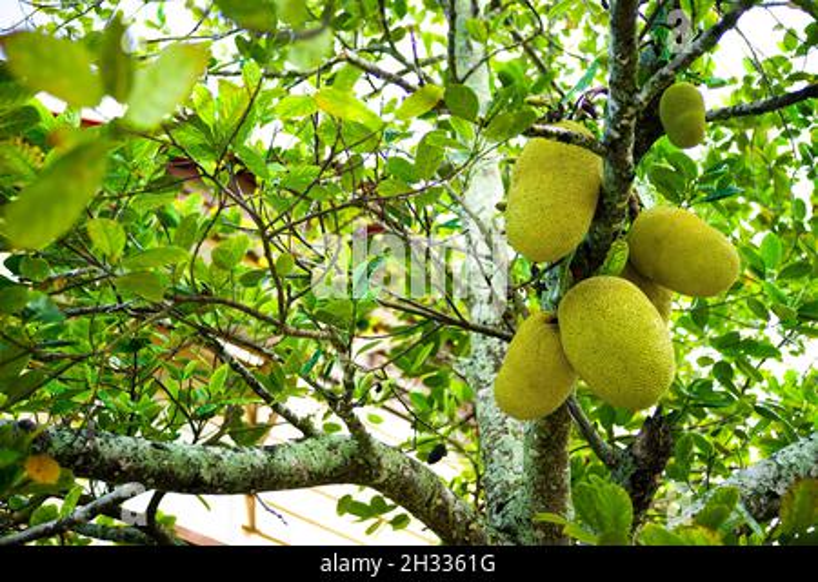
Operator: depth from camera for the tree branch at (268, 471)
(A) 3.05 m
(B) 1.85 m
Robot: (A)
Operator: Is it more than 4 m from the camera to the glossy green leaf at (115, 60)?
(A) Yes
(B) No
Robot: (B)
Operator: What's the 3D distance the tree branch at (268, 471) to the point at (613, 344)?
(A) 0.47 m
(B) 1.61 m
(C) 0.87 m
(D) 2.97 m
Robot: (C)
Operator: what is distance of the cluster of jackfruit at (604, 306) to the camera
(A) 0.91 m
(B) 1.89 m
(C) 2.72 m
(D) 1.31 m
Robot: (C)
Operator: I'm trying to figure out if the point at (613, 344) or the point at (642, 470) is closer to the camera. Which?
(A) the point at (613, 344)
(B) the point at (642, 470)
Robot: (A)
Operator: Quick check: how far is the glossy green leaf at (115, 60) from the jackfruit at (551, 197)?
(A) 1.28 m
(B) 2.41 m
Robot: (A)
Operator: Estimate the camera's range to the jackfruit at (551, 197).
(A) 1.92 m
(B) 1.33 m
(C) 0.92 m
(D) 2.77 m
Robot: (D)
